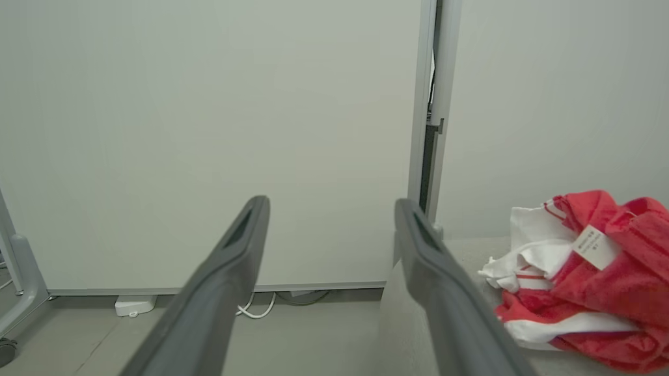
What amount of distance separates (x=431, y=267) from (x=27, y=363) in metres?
1.020

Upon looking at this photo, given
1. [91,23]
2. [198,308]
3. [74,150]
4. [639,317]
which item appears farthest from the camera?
[74,150]

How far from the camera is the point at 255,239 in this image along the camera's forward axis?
9.2 cm

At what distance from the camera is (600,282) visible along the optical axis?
0.793ft

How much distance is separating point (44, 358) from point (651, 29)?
4.992ft

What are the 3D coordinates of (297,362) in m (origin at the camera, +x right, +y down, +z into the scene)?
(-0.085, 0.392, 0.705)

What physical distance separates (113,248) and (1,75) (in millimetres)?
439

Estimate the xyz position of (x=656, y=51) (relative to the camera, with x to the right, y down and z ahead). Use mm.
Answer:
(685, -292, 641)

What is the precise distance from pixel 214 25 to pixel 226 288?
0.673 metres

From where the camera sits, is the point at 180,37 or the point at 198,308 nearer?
the point at 198,308

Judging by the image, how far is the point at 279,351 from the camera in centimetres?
73.2

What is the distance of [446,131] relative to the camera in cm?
70.4

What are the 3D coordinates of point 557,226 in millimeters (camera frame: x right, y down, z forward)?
(244, 42, 343)

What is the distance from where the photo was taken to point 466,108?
687 mm

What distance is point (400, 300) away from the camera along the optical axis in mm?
435

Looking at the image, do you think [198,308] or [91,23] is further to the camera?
[91,23]

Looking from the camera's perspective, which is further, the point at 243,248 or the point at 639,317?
the point at 639,317

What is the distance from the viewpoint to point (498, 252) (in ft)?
1.484

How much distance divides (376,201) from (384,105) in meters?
0.225

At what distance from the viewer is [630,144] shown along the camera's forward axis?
0.718m

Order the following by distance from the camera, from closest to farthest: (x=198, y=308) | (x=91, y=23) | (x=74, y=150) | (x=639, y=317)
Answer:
(x=198, y=308) < (x=639, y=317) < (x=91, y=23) < (x=74, y=150)

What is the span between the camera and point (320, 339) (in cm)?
76.5

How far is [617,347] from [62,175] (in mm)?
982
